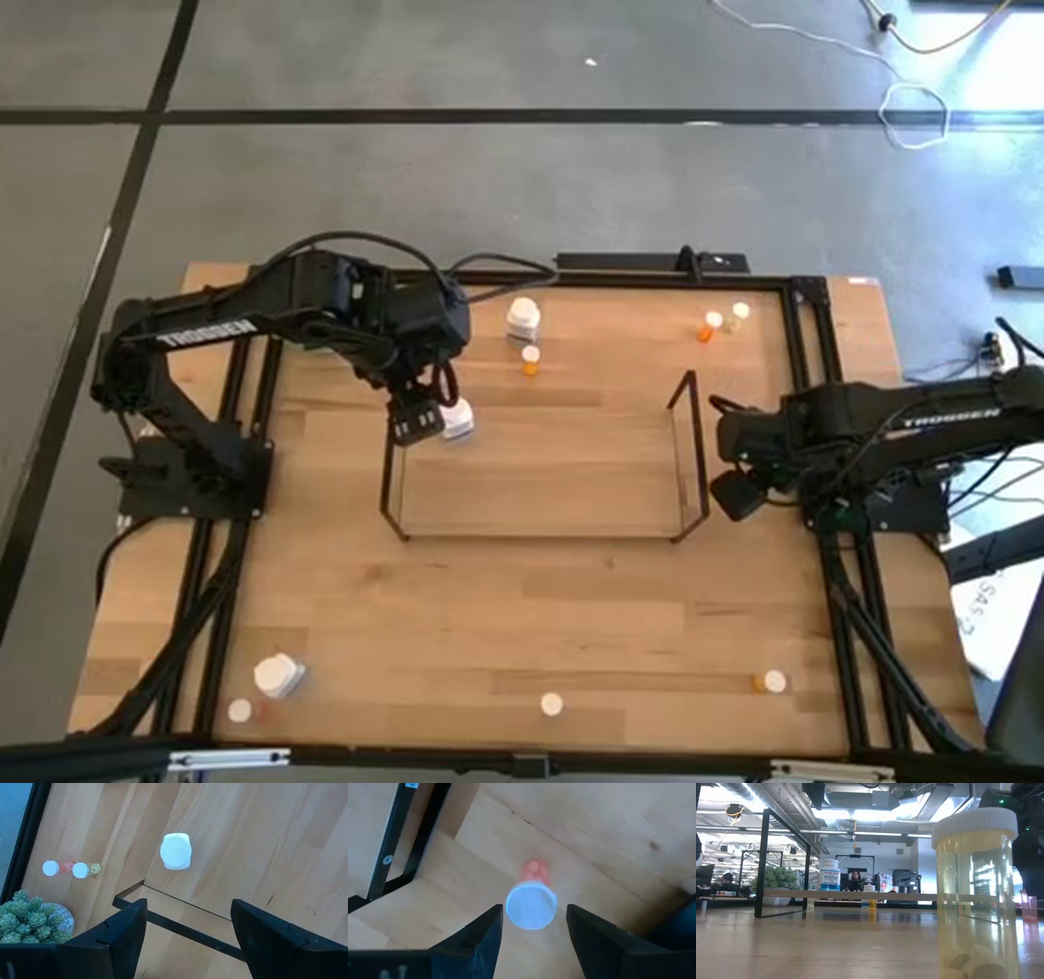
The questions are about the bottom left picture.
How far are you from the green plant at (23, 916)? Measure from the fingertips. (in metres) approx. 0.312 m
